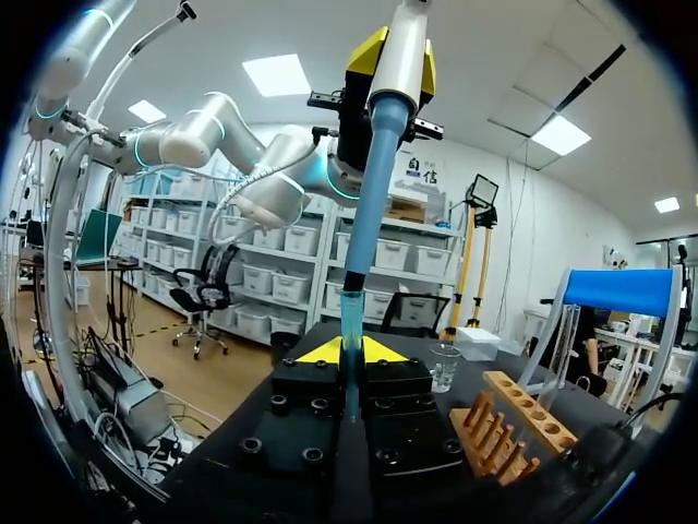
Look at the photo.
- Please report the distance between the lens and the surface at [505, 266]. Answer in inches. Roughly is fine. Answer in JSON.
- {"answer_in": 89}
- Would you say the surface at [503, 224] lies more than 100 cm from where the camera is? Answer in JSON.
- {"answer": true}
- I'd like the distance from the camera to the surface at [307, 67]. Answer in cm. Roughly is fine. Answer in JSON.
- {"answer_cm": 158}
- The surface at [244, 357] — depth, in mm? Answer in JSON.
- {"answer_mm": 1682}
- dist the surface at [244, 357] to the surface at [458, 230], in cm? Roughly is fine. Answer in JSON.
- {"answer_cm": 219}
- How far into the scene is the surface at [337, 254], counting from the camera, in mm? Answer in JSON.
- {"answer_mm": 1928}
